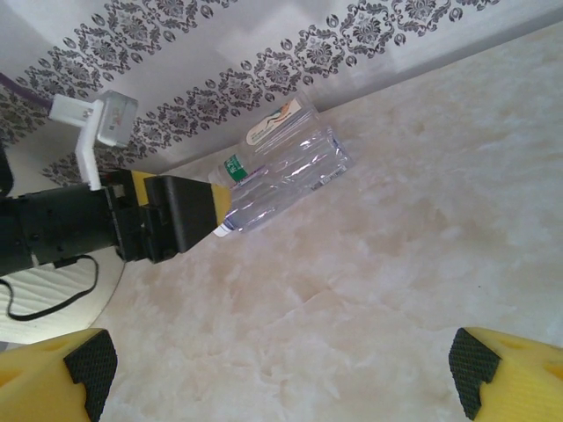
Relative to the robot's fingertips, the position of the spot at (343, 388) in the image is lower.
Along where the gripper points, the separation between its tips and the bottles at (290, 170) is 29.9 centimeters.
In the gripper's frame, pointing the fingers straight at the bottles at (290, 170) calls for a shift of 1.1 centimeters right and 5.1 centimeters down.
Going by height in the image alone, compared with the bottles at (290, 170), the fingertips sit lower.
